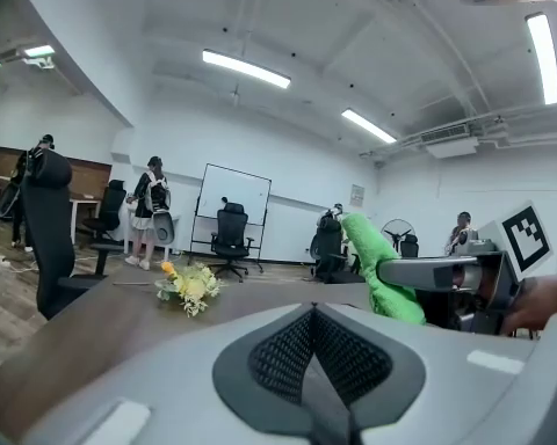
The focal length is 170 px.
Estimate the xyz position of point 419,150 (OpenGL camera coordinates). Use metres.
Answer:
(3.153, 1.692, -3.020)

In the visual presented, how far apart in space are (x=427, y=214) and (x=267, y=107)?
3917mm

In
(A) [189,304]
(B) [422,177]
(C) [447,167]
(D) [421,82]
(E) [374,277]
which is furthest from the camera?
(B) [422,177]

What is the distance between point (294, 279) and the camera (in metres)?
2.946

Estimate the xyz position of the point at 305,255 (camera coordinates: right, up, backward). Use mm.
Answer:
(606, -756, -3905)

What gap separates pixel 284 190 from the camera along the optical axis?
3.572 meters

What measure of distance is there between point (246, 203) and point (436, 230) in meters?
3.711

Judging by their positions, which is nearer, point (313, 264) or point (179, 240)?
point (179, 240)

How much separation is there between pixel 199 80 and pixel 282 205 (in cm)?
285.7

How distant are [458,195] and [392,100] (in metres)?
2.178

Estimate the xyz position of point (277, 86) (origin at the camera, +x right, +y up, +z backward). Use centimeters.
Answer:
(-9.3, 234.2, -258.5)

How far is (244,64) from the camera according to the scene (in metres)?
1.710

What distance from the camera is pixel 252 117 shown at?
3245 millimetres

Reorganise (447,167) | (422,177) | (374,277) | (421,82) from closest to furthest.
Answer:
1. (374,277)
2. (421,82)
3. (447,167)
4. (422,177)

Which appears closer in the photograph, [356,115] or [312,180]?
[356,115]

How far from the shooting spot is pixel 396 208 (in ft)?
11.803

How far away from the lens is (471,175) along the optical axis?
196.9 centimetres

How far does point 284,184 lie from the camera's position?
356.3cm

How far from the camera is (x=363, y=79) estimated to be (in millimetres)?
2057

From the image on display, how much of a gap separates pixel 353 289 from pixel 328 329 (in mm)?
810

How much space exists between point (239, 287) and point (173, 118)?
139.30 inches

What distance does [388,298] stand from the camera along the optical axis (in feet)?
0.476
